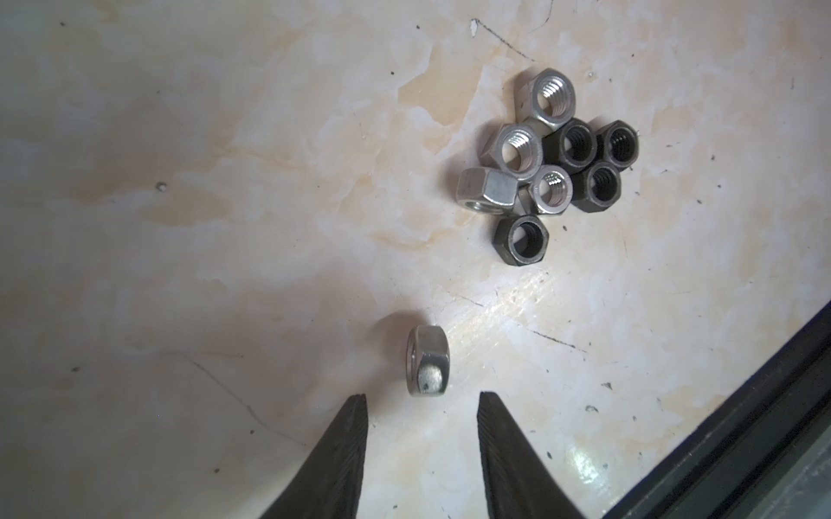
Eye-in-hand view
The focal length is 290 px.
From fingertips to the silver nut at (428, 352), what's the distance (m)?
0.020 metres
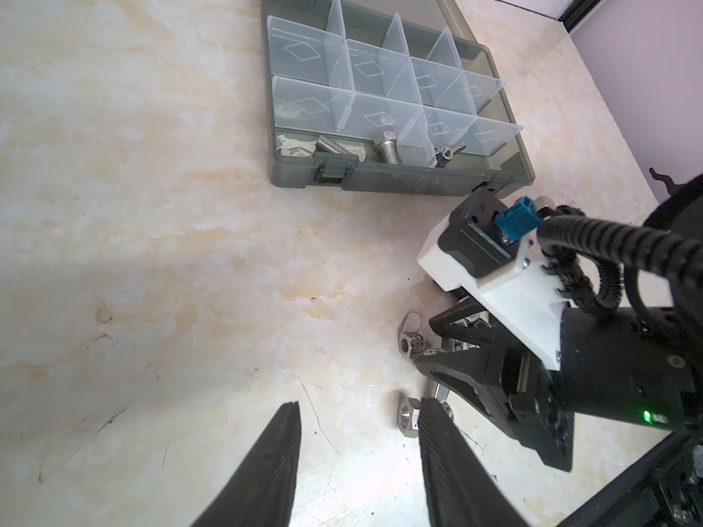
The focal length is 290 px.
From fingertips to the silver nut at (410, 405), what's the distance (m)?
0.161 metres
